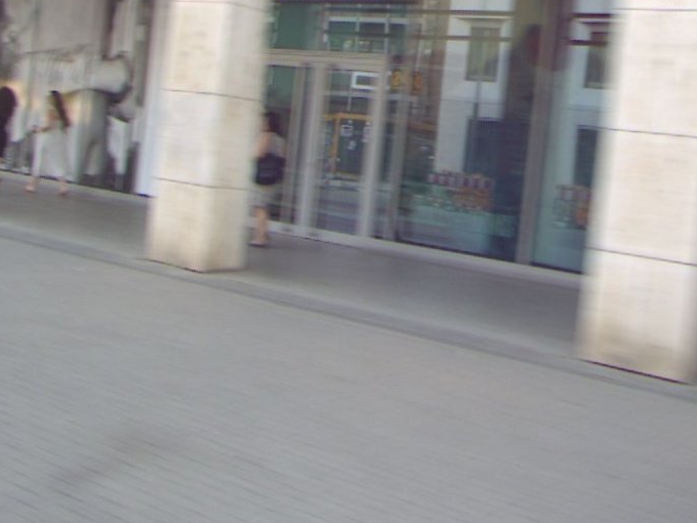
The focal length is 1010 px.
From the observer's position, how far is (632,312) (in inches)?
279

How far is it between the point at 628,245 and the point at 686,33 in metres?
1.52

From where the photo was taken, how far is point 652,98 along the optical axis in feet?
22.9

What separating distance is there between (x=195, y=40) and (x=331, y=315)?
3.30m

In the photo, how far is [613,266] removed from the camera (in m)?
7.21

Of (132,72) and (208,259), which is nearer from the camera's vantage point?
(208,259)

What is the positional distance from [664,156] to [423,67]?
588 centimetres

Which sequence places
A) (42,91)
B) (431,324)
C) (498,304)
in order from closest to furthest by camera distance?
(431,324)
(498,304)
(42,91)

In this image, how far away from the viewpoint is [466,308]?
9.27 m

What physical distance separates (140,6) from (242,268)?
7.06 metres

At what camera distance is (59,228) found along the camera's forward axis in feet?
42.3

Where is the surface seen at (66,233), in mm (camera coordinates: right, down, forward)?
(-3181, -329, 12328)

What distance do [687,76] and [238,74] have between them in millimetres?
4755

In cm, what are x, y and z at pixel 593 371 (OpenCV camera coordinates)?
(176, 76, 713)

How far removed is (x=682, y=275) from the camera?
22.5 ft

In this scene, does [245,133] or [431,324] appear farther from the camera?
[245,133]

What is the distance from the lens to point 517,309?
31.2 ft

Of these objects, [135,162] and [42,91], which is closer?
[135,162]

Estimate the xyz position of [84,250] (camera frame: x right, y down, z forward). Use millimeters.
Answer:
(-2681, -124, 11125)

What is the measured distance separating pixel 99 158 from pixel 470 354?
420 inches

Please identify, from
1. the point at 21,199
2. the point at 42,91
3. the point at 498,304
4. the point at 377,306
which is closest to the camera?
the point at 377,306

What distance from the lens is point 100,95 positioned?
16643 mm

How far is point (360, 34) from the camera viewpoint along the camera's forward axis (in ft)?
56.5
